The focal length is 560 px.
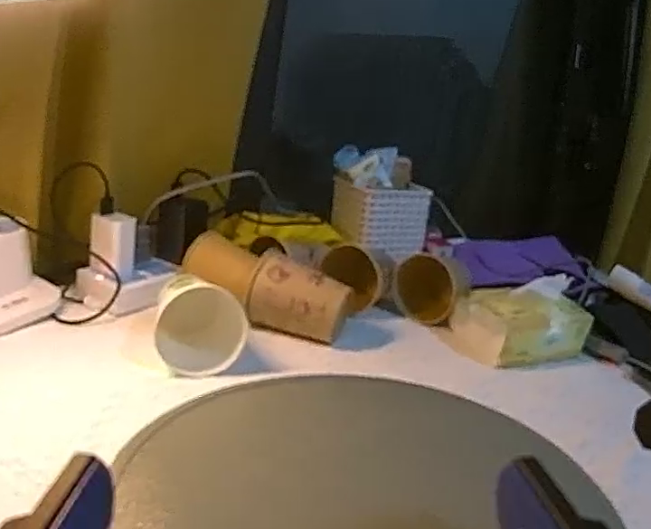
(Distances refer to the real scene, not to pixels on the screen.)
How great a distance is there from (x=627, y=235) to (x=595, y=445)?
0.914m

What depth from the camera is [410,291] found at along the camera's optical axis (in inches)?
23.27

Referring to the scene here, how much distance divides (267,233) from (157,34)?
0.818 ft

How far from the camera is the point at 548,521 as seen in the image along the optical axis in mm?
88

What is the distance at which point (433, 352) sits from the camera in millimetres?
510

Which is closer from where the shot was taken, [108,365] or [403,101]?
[108,365]

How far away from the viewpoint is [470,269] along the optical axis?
2.199 feet

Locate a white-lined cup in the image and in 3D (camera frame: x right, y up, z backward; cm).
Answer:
(201, 326), at (-10.4, -5.2, -45.4)

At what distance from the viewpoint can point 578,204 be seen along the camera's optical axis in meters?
1.189

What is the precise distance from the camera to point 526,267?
709mm

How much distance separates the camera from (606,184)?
1.148 meters

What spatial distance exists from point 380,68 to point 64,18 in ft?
1.756

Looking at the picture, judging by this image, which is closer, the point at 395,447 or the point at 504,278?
the point at 395,447

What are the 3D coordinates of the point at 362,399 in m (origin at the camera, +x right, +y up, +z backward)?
(0.028, -0.100, -0.406)

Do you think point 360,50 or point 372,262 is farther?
point 360,50

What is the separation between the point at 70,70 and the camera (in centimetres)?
47.9

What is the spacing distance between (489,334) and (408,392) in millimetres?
121

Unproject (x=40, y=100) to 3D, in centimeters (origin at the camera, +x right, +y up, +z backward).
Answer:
(-25.6, 15.5, -44.3)

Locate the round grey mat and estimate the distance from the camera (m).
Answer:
(305, 458), 0.326 m
